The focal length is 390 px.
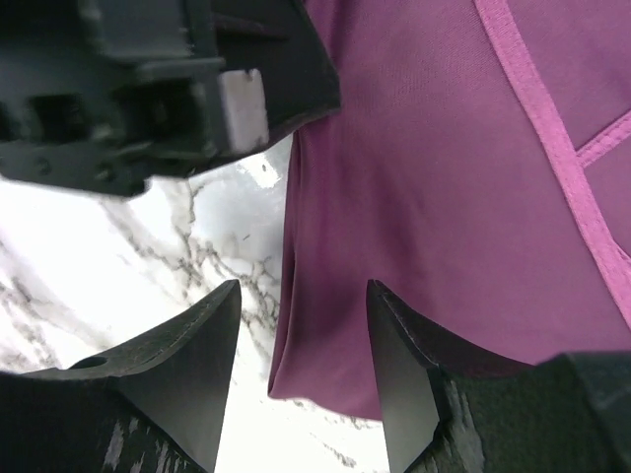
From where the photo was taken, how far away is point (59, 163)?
2.49 inches

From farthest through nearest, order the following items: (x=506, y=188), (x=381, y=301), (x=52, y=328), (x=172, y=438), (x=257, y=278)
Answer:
(x=52, y=328), (x=257, y=278), (x=506, y=188), (x=381, y=301), (x=172, y=438)

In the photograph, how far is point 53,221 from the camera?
0.18 metres

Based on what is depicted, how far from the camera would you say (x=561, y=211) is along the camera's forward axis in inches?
5.80

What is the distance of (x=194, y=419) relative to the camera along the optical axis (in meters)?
0.09

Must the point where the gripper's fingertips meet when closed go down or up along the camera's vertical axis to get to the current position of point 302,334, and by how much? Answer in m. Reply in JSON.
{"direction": "down", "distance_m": 0.024}

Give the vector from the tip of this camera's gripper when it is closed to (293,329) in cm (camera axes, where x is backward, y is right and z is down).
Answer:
(-2.6, -0.5, 2.2)

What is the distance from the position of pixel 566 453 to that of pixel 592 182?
13.8cm

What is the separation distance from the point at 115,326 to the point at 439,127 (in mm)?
177

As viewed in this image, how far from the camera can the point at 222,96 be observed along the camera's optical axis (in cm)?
6.7

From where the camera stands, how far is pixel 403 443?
0.287 ft

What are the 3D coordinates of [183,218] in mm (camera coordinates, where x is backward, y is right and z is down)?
(-167, -58, -9)

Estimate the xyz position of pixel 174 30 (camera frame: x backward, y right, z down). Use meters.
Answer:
(-0.058, -0.022, -0.032)

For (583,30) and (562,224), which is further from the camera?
(562,224)

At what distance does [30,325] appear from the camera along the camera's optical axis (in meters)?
0.20

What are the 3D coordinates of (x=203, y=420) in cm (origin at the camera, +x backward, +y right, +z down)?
(-10.1, -3.0, 4.8)

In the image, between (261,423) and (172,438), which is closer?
(172,438)

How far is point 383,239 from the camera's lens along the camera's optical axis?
16.0cm

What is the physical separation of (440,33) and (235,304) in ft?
0.39

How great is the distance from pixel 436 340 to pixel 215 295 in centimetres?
7.3

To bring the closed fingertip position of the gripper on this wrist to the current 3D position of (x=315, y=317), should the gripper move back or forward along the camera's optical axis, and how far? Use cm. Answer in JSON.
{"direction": "forward", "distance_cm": 2.6}

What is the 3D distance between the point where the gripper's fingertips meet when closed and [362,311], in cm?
3.7

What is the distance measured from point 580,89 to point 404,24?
0.06m

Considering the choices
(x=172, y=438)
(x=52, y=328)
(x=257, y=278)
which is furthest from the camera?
(x=52, y=328)

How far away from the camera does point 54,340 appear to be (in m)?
0.20

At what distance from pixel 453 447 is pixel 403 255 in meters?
0.10

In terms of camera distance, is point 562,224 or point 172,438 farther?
point 562,224
